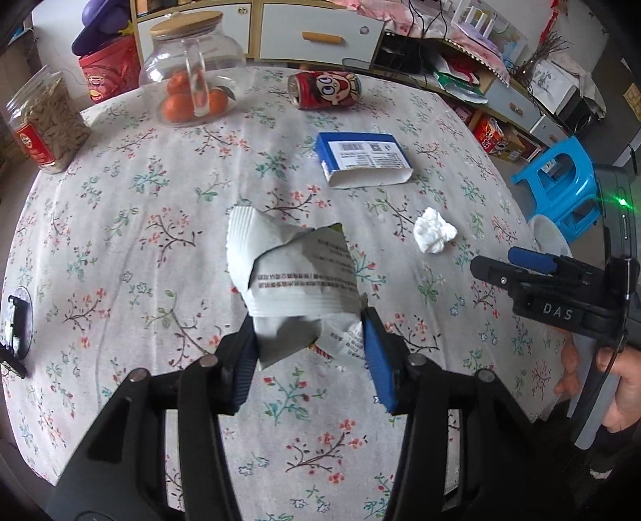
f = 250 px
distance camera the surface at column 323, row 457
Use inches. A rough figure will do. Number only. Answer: 5
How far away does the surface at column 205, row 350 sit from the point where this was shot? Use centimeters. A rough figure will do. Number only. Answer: 15
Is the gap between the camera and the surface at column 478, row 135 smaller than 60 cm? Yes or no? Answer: No.
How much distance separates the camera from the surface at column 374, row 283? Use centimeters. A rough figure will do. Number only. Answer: 19
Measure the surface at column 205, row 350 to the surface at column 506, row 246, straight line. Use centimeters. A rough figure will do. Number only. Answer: 34
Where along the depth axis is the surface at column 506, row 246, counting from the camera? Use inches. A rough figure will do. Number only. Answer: 10
